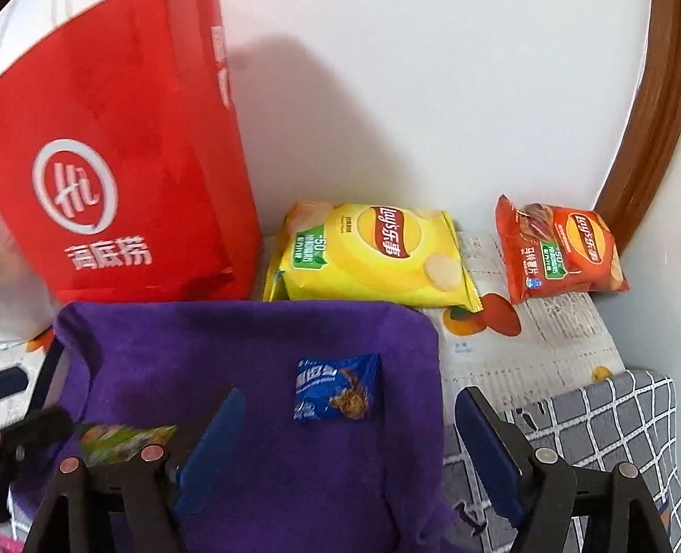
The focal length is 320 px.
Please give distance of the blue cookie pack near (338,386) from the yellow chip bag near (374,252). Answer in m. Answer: 0.117
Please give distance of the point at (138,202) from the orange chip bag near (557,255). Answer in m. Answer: 0.382
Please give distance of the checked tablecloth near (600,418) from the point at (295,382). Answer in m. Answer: 0.272
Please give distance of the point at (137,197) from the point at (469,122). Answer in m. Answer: 0.298
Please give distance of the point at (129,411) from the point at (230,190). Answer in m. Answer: 0.198
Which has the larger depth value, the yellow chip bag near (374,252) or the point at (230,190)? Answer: yellow chip bag near (374,252)
